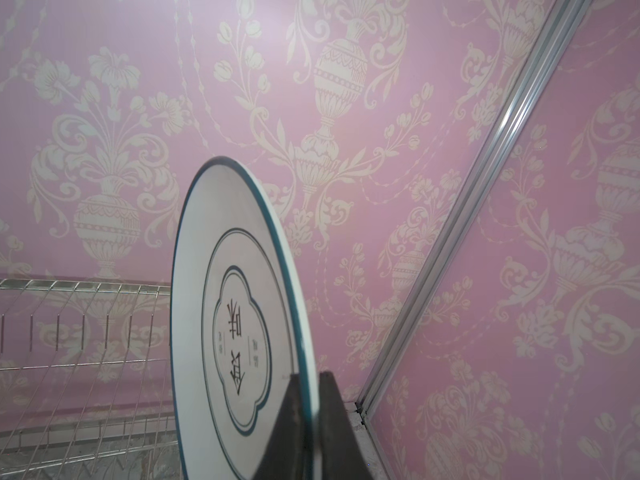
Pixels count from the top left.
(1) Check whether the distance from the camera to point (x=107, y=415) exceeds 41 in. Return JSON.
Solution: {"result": false}
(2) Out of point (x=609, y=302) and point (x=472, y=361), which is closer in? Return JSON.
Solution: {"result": "point (x=609, y=302)"}
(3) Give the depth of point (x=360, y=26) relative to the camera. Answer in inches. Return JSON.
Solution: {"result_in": 14.7}
